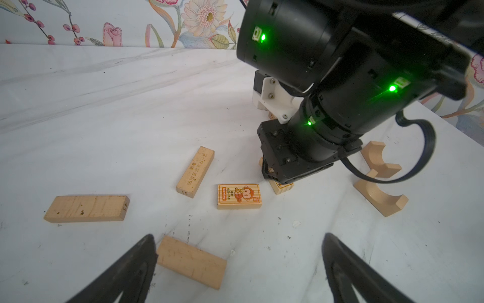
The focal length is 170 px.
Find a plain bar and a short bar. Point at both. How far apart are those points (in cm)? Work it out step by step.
Plain bar: pixel (86, 208), depth ≈ 19.5 cm
Short bar: pixel (191, 262), depth ≈ 18.0 cm
Difference in the image plane ≈ 13.3 cm
Depth difference = 19.5 - 18.0 = 1.5 cm
Distance = √(difference in the image plane² + depth difference²) = √(13.3² + 1.5²) = 13.4 cm
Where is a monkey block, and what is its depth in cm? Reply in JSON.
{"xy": [239, 196], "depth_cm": 23.3}
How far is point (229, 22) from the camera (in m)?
0.557
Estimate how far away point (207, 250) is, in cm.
20.1
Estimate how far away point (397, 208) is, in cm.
24.6
